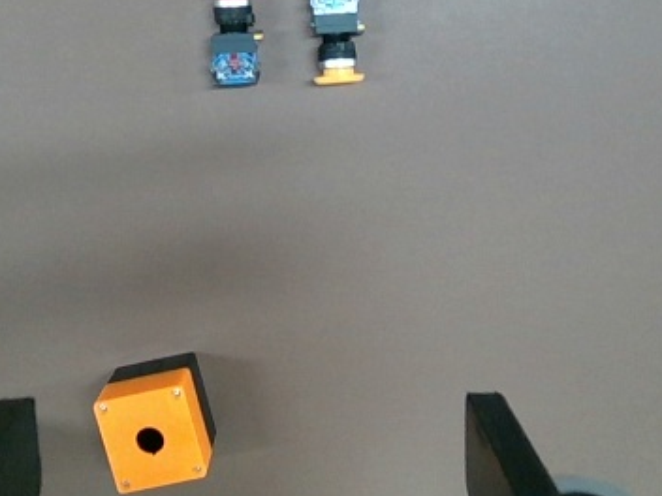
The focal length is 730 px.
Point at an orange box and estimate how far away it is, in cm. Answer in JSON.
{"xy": [151, 408], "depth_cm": 55.3}
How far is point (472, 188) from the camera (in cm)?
58.7
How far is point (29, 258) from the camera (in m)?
0.603
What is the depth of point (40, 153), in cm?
59.0
